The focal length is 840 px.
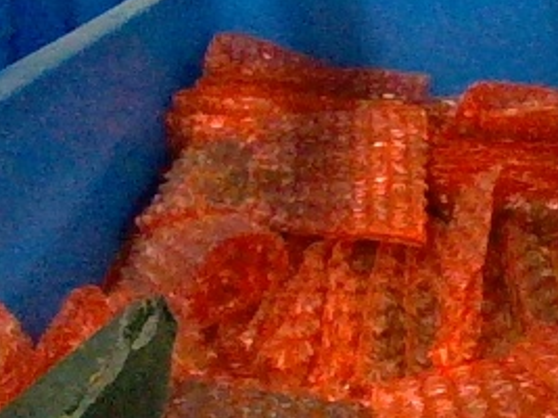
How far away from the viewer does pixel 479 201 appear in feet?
1.282

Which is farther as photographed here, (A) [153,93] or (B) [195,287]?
(A) [153,93]

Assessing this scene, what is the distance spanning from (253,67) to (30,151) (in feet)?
0.585

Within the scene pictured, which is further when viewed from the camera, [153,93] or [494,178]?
[153,93]

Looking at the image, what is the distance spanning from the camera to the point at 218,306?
340 mm

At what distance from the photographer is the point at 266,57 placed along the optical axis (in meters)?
0.512

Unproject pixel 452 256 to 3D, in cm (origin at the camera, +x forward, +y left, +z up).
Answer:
(36.7, -7.6, -2.1)

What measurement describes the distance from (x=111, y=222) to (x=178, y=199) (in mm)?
35

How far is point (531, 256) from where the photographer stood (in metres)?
0.394

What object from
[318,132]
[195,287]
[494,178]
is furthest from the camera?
[318,132]

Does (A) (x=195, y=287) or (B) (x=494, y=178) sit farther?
(B) (x=494, y=178)

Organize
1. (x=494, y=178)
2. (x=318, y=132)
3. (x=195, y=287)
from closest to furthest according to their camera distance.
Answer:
(x=195, y=287)
(x=494, y=178)
(x=318, y=132)

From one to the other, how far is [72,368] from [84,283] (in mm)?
326

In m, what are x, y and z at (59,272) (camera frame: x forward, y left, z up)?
(0.388, 0.093, -0.027)

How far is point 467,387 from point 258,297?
3.88 inches

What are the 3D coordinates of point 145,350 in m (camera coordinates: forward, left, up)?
(0.096, 0.014, -0.015)

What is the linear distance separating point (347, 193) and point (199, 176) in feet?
0.264

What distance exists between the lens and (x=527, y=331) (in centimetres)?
33.3

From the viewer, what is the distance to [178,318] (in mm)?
333

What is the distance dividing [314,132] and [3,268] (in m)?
0.179

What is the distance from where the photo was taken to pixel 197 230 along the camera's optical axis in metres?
0.381

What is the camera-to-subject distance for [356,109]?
48.4 centimetres

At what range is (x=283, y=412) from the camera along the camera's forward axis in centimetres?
27.6
